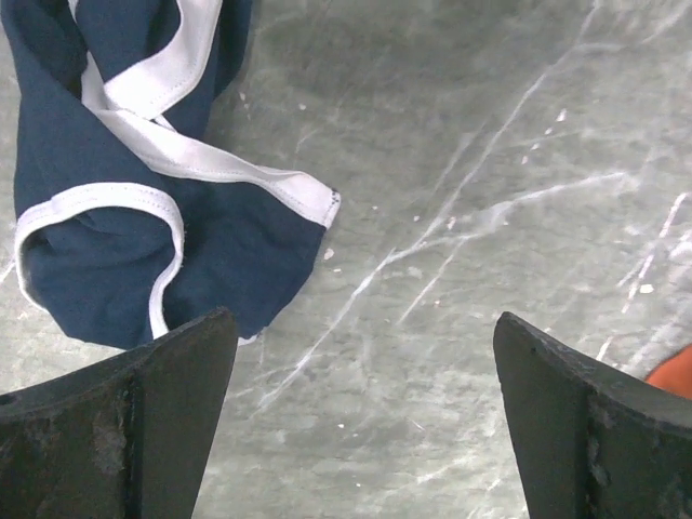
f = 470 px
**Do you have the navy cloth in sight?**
Yes.

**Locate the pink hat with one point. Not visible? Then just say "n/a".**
n/a

